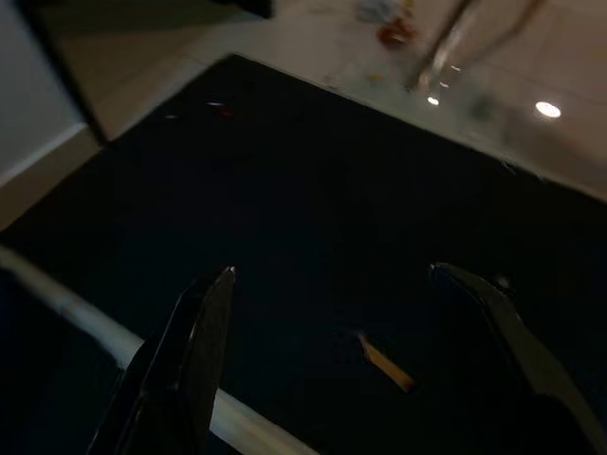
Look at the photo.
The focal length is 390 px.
Could you estimate how far the small orange scrap at (384,364) is from the camera?
75.5 centimeters

in the picture how much farther away the spot at pixel (564,189) is than the spot at pixel (503,332)
96.4 centimeters

I need to know which of the spot at pixel (57,131) and the spot at pixel (120,327) is farther from the camera.
the spot at pixel (57,131)

At what distance from the camera does the spot at pixel (147,125) appear?
108.3 centimeters

From the camera, how far is the spot at pixel (248,430)?
67.7 centimeters

What's the depth of the spot at pixel (516,172) in this frame?
106.7 centimeters

How much distance lies between the spot at pixel (564,189) and the small orange scrap at (384,364), point to point?
72.1 centimeters

